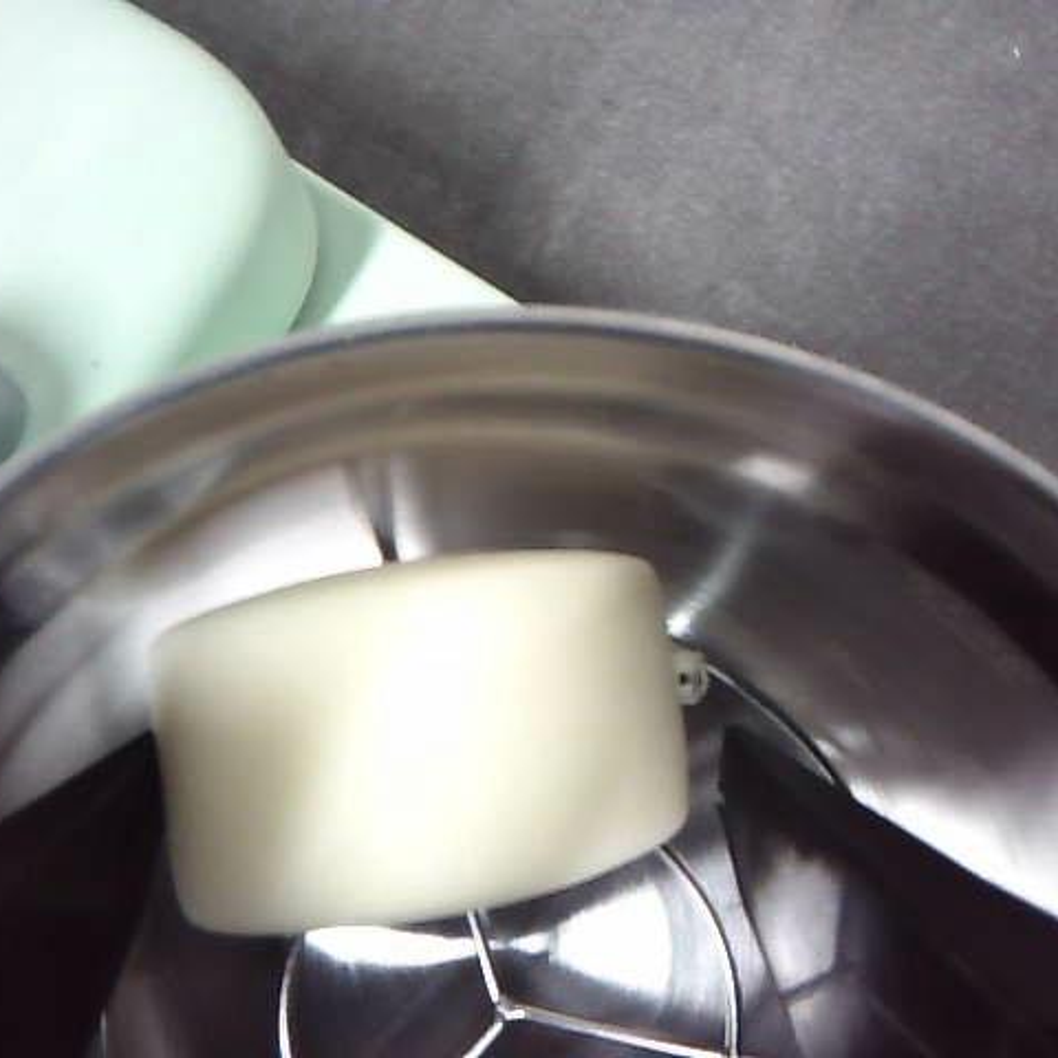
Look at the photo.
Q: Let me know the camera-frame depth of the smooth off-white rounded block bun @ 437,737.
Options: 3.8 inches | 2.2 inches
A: 3.8 inches
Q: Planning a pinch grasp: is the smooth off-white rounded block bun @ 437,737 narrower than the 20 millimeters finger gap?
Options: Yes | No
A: No
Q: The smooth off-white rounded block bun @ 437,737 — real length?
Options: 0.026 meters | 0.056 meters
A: 0.056 meters
